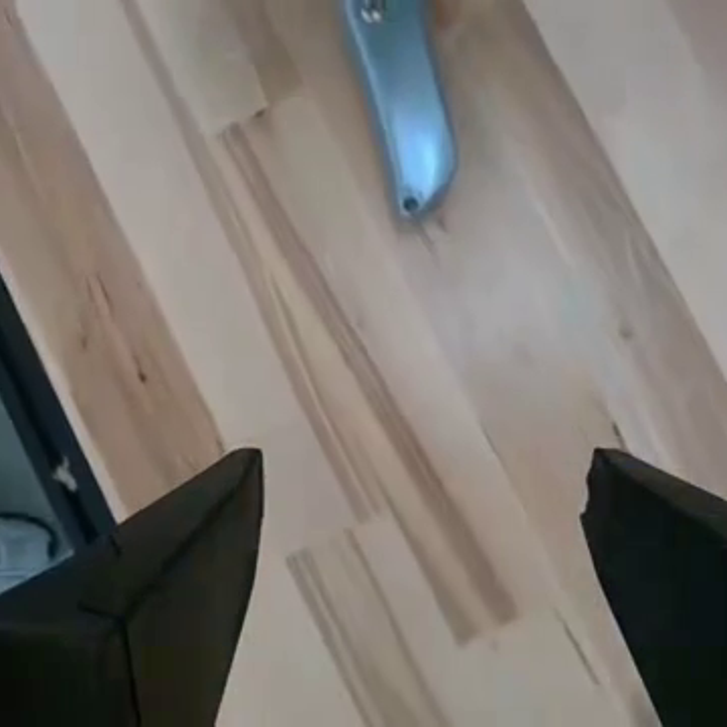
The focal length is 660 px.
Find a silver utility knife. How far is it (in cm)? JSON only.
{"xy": [392, 51], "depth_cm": 23.3}
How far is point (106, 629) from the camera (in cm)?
5.6
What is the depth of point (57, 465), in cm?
25.5
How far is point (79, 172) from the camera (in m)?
0.258
